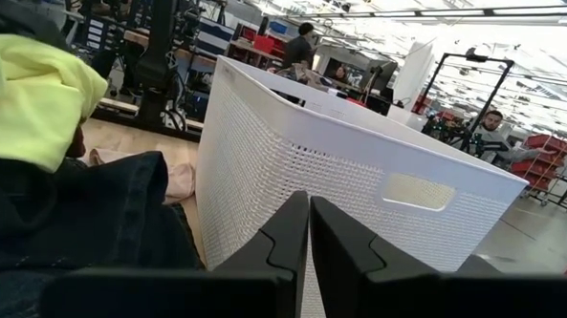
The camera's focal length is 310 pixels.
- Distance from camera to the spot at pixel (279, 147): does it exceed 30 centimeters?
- no
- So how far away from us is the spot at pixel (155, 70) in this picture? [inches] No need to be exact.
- Estimated at 25 inches.
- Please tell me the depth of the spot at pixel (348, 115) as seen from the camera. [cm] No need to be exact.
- Around 64 centimeters.
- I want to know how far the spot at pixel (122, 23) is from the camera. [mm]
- 1909 millimeters or so.
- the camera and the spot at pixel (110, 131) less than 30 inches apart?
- yes
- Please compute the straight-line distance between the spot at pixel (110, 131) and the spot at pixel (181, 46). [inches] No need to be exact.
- Somewhere around 65 inches.
